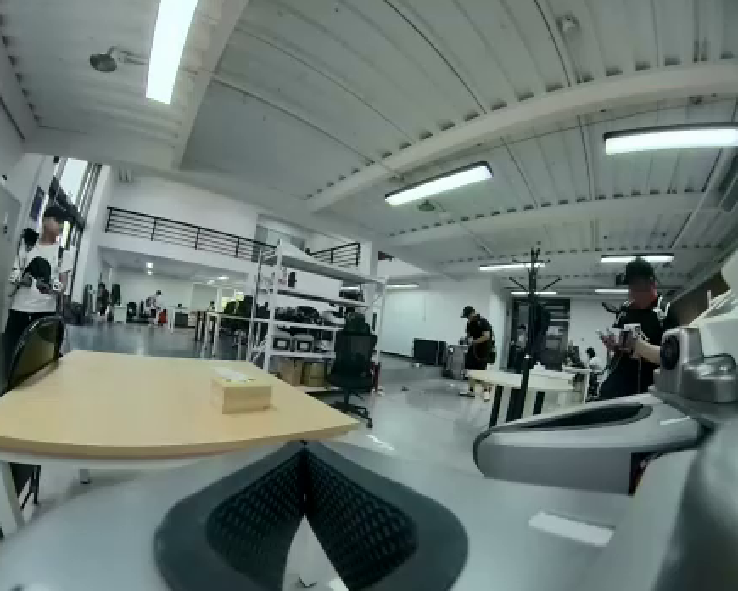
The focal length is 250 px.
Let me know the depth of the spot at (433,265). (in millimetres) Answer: 5744 millimetres
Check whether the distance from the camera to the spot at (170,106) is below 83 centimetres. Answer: no
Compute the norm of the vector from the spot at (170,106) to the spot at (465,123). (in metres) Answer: 2.582 metres
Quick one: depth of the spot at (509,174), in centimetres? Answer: 271.8 centimetres
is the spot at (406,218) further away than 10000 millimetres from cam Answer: no
